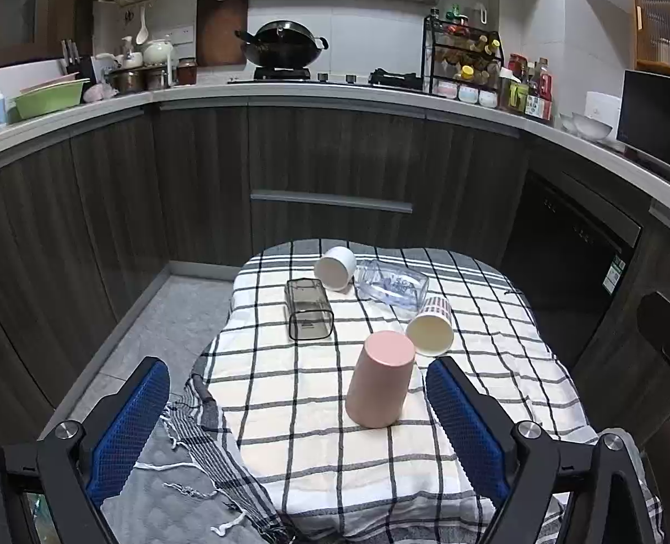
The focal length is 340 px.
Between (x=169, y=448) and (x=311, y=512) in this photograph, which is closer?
(x=169, y=448)

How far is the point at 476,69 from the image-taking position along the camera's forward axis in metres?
1.222

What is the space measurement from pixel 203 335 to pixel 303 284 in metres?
0.780

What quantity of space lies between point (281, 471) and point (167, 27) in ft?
6.358

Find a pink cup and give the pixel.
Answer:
(379, 380)

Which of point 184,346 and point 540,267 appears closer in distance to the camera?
point 540,267

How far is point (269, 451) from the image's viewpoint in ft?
1.130

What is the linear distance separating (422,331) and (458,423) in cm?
41.9

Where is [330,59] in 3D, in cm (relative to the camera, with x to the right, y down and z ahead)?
(0.5, -102.2, 140.5)

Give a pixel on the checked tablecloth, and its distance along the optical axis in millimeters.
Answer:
[357,443], 366 millimeters

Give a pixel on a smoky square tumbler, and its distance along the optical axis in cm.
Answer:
(308,309), 49.3 cm

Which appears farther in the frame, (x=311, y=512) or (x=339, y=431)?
(x=339, y=431)

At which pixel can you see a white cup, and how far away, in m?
(335, 268), 0.609 m

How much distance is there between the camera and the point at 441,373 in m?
0.107

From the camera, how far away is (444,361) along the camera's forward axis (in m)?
0.111

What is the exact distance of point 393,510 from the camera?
312 millimetres

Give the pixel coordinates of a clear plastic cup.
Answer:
(390,283)

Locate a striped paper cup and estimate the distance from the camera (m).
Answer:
(431,325), 0.487 m

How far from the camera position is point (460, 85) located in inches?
47.57

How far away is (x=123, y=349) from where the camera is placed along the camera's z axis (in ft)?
3.380

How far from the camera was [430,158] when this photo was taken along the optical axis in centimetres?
110.1

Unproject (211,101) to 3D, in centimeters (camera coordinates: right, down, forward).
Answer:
(-41.6, -59.9, 101.5)

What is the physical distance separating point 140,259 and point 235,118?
638 mm
